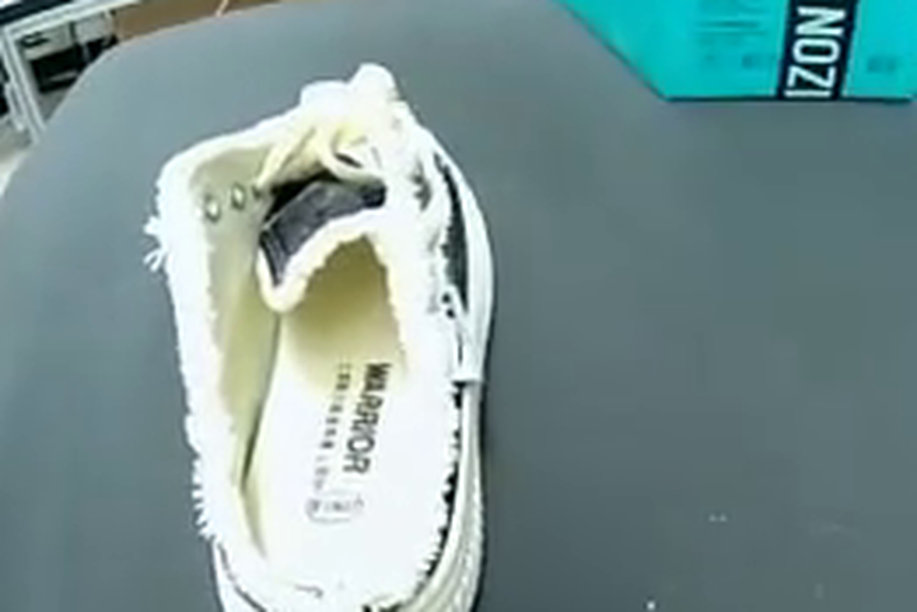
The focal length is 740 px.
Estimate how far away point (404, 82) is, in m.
0.482
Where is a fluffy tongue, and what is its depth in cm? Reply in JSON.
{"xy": [344, 222], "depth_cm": 19.6}
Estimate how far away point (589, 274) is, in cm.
31.5
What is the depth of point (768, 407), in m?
0.254
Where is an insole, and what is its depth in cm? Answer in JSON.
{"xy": [337, 435], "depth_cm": 22.1}
